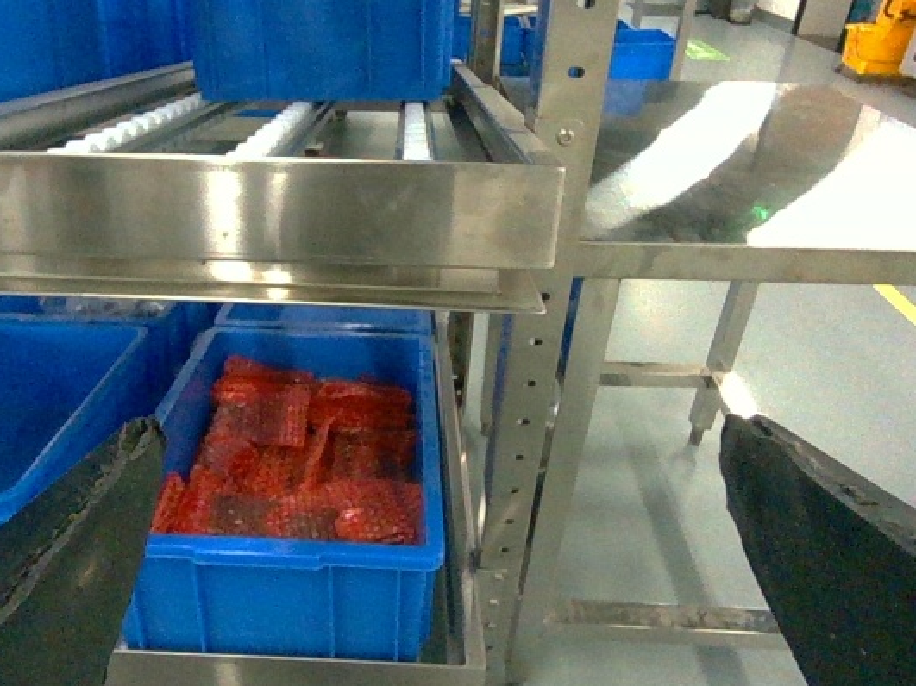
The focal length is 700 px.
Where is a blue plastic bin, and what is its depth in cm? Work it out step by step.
Position in the image: (338, 26)
Edges: (196, 34), (451, 26)
Size in pixels = sqrt((451 - 196)**2 + (34 - 26)**2) = 255 px
True size ~ 31.2 cm
Depth = focal length * true size / size in pixels = 700 * 31.2 / 255 = 85.6 cm
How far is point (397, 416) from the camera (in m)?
1.006
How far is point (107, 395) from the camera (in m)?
0.935
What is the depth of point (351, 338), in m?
1.075
